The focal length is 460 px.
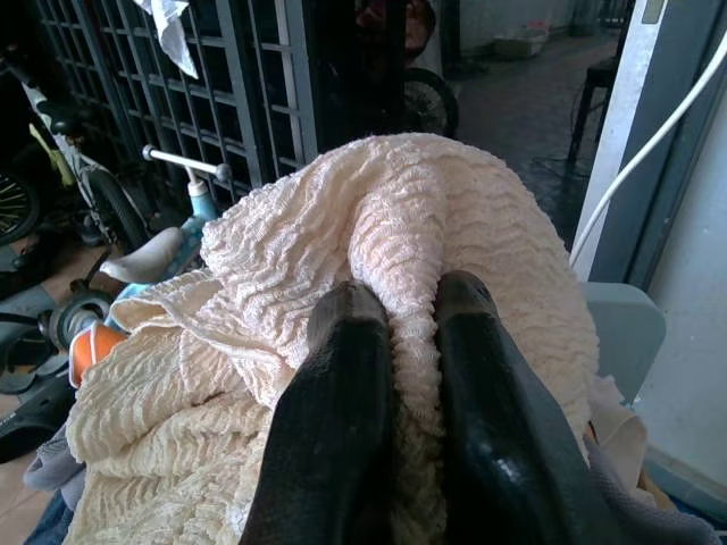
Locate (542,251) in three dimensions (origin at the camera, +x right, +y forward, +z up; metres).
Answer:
(0.047, 0.120, 0.003)

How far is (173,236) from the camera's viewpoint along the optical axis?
1.262 m

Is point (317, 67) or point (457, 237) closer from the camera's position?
point (457, 237)

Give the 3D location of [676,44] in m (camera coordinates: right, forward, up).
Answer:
(0.377, 0.556, 0.265)

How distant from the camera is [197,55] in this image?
1235mm

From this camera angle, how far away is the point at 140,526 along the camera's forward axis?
107 mm

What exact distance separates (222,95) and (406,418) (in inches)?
52.26

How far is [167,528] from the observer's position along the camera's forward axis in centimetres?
10.2

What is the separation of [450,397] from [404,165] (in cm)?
5.8

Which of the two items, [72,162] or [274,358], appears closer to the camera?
[274,358]

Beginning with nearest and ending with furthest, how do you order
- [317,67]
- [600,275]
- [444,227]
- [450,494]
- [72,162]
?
[450,494] → [444,227] → [600,275] → [317,67] → [72,162]

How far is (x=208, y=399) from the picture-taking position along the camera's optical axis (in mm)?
124

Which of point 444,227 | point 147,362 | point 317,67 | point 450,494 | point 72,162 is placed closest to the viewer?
point 450,494

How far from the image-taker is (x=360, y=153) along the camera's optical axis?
0.106 m

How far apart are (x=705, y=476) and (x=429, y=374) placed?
1.084 meters

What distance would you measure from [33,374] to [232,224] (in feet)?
4.774

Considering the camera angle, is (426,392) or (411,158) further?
(411,158)

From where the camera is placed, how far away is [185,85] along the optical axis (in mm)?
1332

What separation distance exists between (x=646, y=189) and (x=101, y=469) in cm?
72.5

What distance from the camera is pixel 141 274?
118.0 cm

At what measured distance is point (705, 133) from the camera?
24.30 inches

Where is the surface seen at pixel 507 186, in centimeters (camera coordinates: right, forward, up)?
(3.7, 11.7, 2.0)

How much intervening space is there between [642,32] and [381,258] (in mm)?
749
